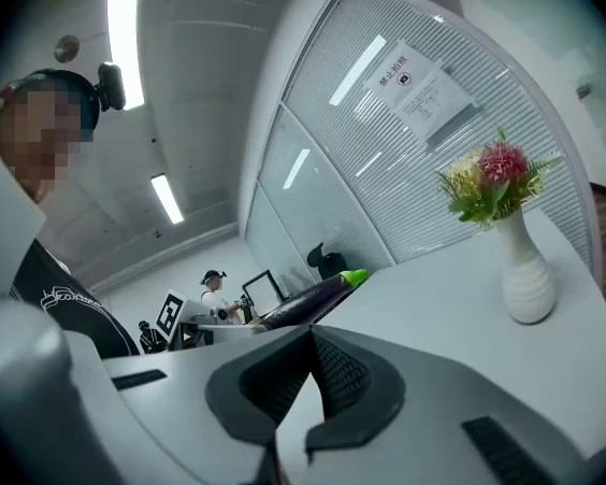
So how far is the spot at <364, 313> from the spot at <192, 308> (inches)? No need to be exact.
~26 in

Quick one: the spot at <192, 308> or the spot at <297, 118>, which is farther out from the camera?
the spot at <297, 118>

Is the spot at <447, 262> further away from the camera than the spot at <196, 308>?
yes

Depth reading at the spot at <413, 115> (inches)? No need to be exact.
~23 in

How far back from the lens is the spot at <276, 173> (inches)? No need to be exact.
~74 in

